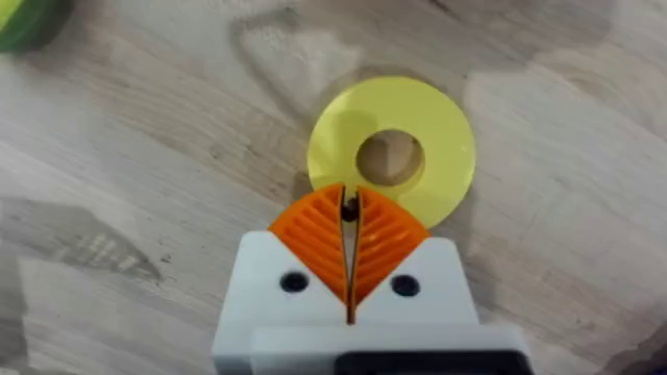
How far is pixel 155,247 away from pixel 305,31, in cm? Around 16.7 centimetres, point to point.
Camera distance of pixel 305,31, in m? It's roughly 0.205 metres from the lens.
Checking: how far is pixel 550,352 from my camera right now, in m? About 0.265 metres.
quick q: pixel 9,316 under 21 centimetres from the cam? No
